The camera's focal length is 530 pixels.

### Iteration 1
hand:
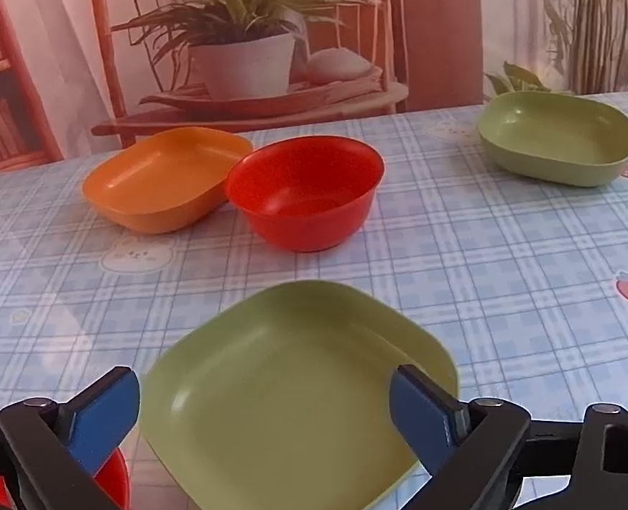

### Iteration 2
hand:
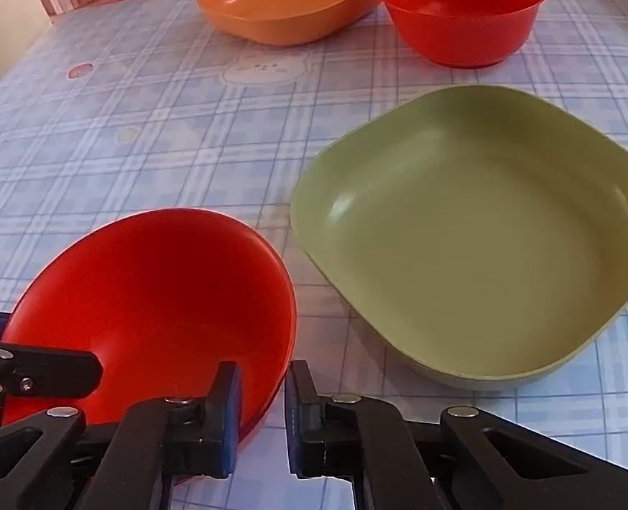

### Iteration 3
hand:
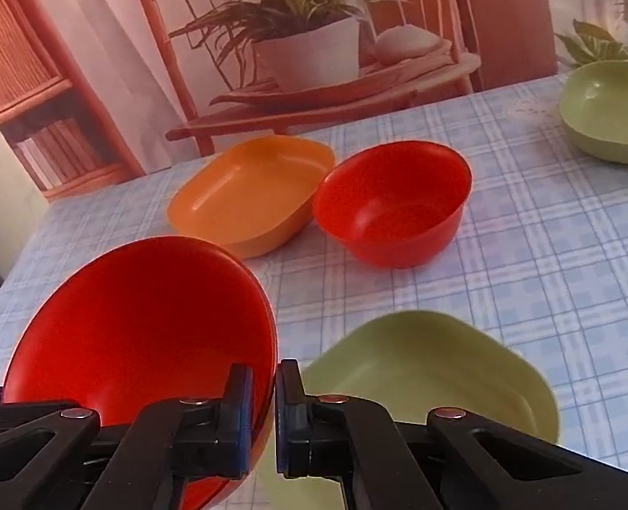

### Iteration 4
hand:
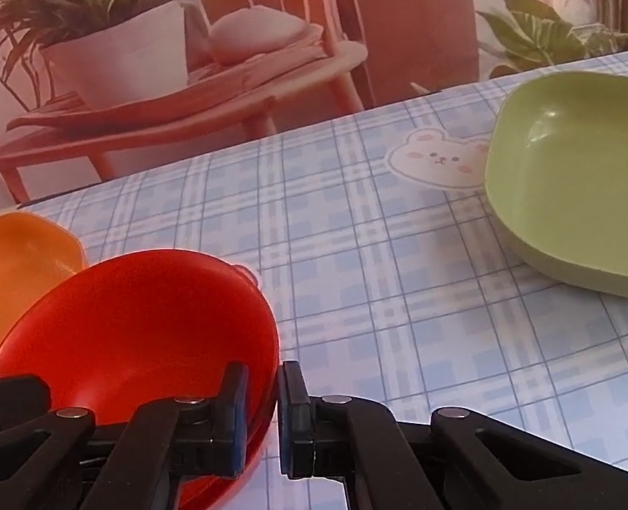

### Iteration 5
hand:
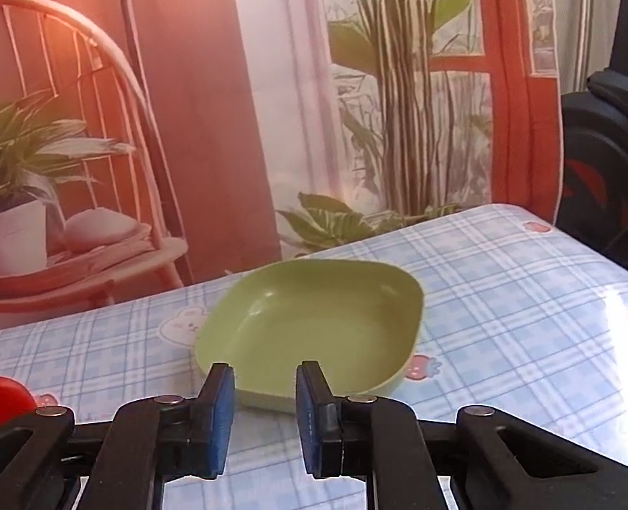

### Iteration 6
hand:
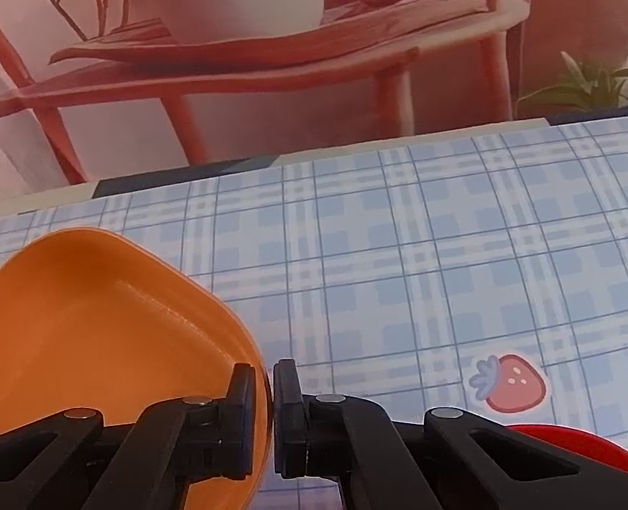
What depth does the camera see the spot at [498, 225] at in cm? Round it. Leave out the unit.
24
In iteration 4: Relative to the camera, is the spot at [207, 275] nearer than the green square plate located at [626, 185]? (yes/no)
yes
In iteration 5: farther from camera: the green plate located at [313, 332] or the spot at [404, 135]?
spot at [404, 135]
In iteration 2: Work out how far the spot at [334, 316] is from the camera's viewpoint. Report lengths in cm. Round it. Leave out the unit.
23
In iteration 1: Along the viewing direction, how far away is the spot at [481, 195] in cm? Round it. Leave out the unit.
43
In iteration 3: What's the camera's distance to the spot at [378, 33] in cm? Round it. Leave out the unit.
66
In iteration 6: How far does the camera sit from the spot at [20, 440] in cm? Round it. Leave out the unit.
7
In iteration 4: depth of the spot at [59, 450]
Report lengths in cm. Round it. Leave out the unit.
7
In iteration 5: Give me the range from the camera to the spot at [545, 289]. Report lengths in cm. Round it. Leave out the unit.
40
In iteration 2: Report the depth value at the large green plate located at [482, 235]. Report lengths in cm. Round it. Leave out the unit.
23
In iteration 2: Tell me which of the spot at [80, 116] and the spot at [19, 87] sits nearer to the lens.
spot at [80, 116]
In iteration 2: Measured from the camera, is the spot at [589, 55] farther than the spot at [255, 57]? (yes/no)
no
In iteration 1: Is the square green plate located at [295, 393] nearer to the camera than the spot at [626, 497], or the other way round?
spot at [626, 497]
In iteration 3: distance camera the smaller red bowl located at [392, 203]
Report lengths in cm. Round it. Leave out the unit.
43
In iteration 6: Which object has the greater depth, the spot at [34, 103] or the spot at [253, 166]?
spot at [34, 103]
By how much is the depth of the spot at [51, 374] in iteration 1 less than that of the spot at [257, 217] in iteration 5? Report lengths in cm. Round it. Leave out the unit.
32
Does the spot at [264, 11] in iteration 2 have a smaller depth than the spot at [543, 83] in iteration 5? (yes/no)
yes
